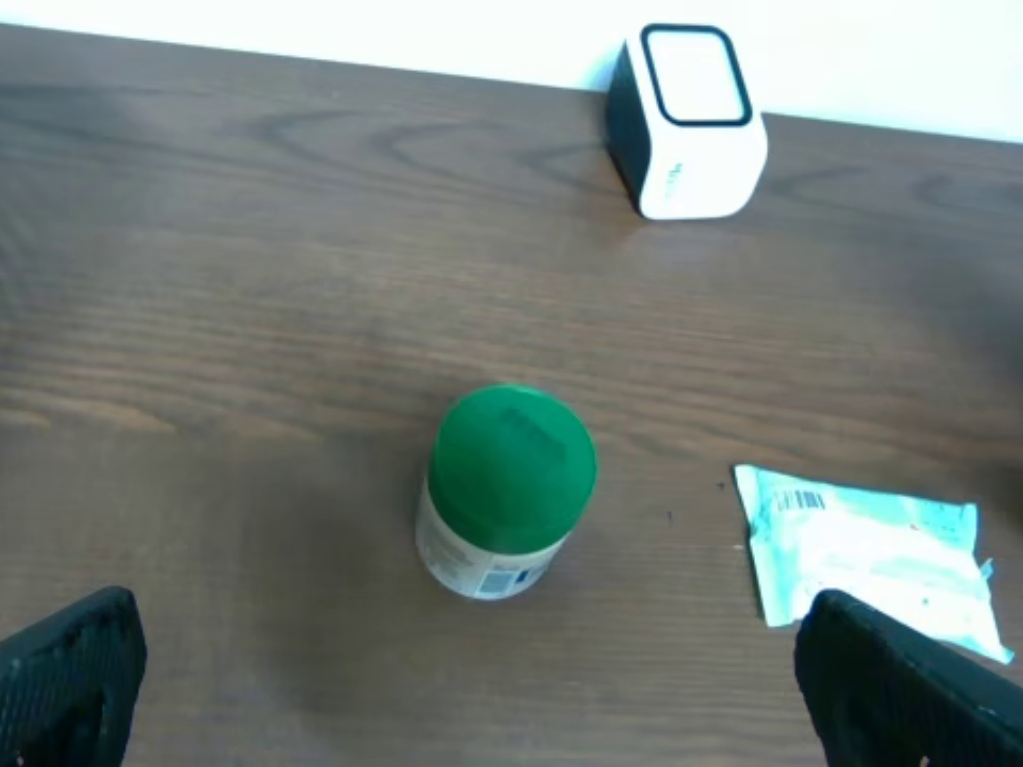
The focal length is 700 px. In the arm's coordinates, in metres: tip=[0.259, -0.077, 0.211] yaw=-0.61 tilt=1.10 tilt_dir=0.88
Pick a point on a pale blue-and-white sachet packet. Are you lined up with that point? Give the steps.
Pale blue-and-white sachet packet: at (874, 544)
Spot straight below the gripper: below the picture
Error right in the picture ≈ 0.239 m
Error up in the picture ≈ 0.112 m
Picture right, in the arm's axes = (cos(yaw), sin(yaw)) = (cos(-0.61), sin(-0.61)) = (0.820, -0.573)
Picture up, in the arm's axes = (-sin(yaw), cos(yaw)) = (0.573, 0.820)
Move = error right × picture right + error up × picture up = 0.239 × (0.820, -0.573) + 0.112 × (0.573, 0.820) = (0.260, -0.045) m
Target = tip + move = (0.259, -0.077) + (0.260, -0.045) = (0.519, -0.122) m
Distance to move = √(0.260² + (-0.045)²) = 0.264 m
Lined up (within 0.02 m)? 0.264 ≥ 0.02, so no
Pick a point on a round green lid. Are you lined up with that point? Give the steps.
Round green lid: at (514, 457)
Spot straight below the gripper: below the picture
Error right in the picture ≈ 0.040 m
Error up in the picture ≈ 0.109 m
Picture right, in the arm's axes = (cos(yaw), sin(yaw)) = (cos(-0.61), sin(-0.61)) = (0.820, -0.573)
Picture up, in the arm's axes = (-sin(yaw), cos(yaw)) = (0.573, 0.820)
Move = error right × picture right + error up × picture up = 0.040 × (0.820, -0.573) + 0.109 × (0.573, 0.820) = (0.095, 0.066) m
Target = tip + move = (0.259, -0.077) + (0.095, 0.066) = (0.354, -0.011) m
Distance to move = √(0.095² + 0.066²) = 0.116 m
Lined up (within 0.02 m)? 0.116 ≥ 0.02, so no
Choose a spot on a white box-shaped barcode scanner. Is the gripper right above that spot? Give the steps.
White box-shaped barcode scanner: at (685, 124)
Spot straight below the gripper: below the picture
Error right in the picture ≈ 0.168 m
Error up in the picture ≈ 0.382 m
Picture right, in the arm's axes = (cos(yaw), sin(yaw)) = (cos(-0.61), sin(-0.61)) = (0.820, -0.573)
Picture up, in the arm's axes = (-sin(yaw), cos(yaw)) = (0.573, 0.820)
Move = error right × picture right + error up × picture up = 0.168 × (0.820, -0.573) + 0.382 × (0.573, 0.820) = (0.357, 0.217) m
Target = tip + move = (0.259, -0.077) + (0.357, 0.217) = (0.616, 0.140) m
Distance to move = √(0.357² + 0.217²) = 0.418 m
Lined up (within 0.02 m)? 0.418 ≥ 0.02, so no
